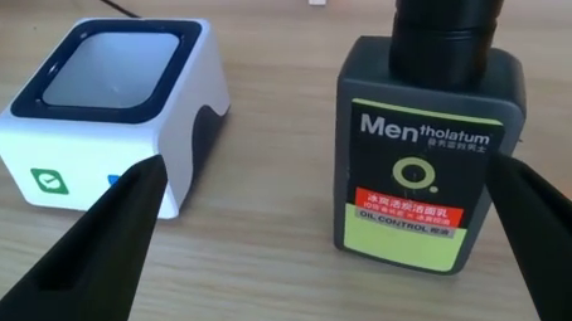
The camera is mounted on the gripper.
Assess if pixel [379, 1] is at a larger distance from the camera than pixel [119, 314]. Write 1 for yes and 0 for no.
1
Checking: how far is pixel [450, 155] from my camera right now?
142 mm
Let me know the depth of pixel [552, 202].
96 mm
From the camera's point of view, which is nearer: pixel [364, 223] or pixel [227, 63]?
pixel [364, 223]
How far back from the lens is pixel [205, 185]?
247 mm
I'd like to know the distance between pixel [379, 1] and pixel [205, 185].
267 mm
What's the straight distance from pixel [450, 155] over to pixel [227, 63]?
242 mm
